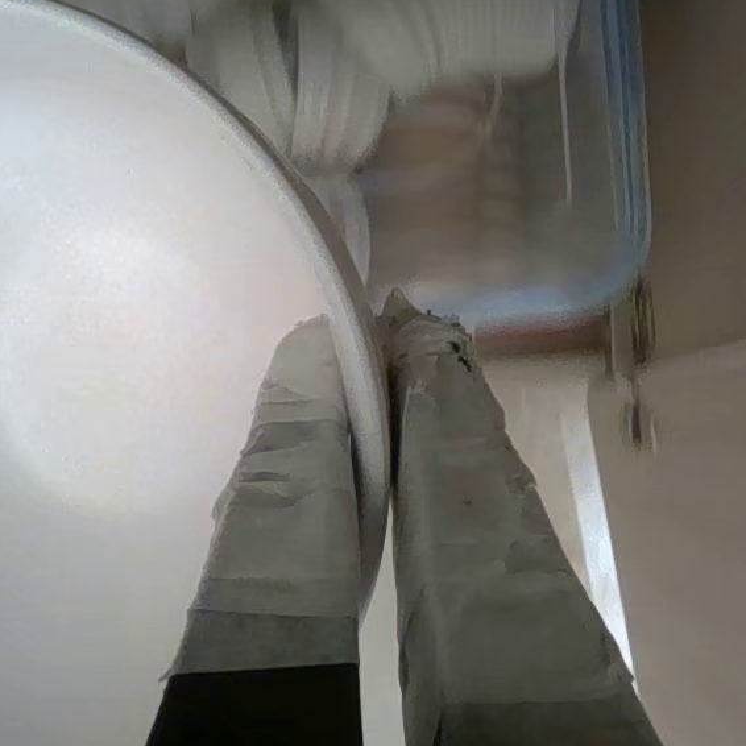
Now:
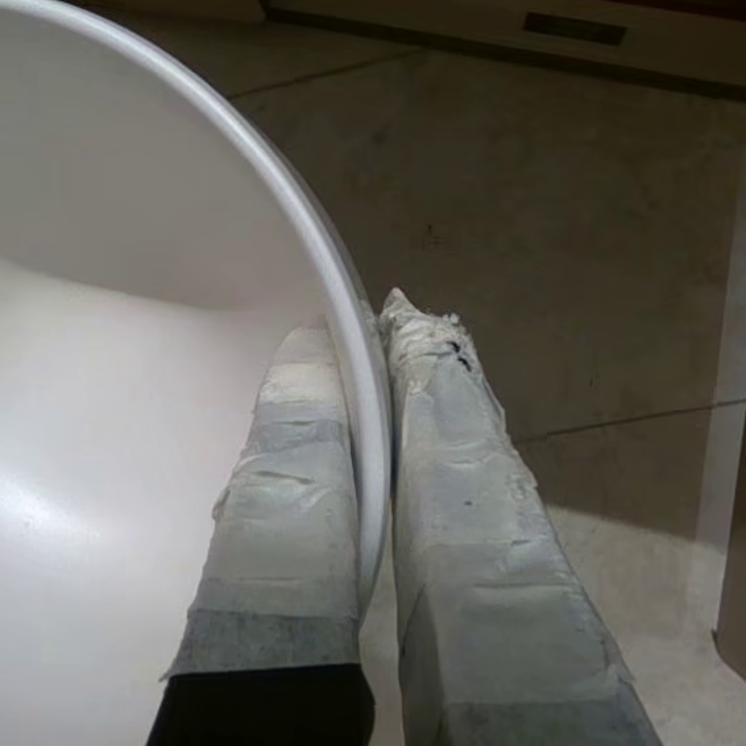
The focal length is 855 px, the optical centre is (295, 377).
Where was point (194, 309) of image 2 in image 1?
moved
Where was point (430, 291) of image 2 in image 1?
hidden
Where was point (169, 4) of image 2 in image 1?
out of view
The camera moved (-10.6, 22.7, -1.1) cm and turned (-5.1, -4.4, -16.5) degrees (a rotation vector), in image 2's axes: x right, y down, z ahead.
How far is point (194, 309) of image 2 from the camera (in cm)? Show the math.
In image 1: it moved, so can't triangulate
Depth ≈ 15.3 cm
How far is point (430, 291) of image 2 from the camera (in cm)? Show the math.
In image 1: hidden, so can't triangulate
Depth ≈ 71.0 cm
